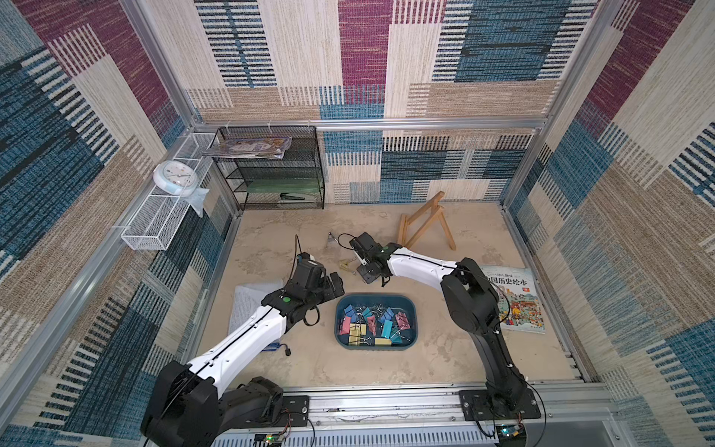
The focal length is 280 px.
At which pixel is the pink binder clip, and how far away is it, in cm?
(401, 317), 88.2 cm
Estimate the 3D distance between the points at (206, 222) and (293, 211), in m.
0.328
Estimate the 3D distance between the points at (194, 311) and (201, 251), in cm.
20.3
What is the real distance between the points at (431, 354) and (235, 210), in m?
0.965
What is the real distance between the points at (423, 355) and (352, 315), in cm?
24.4
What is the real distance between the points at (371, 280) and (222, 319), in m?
0.500
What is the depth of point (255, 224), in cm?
117.3
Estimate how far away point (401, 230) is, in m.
1.069
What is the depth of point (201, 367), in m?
0.434
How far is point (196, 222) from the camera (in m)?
0.977
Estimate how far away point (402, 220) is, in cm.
109.7
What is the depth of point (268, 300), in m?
0.589
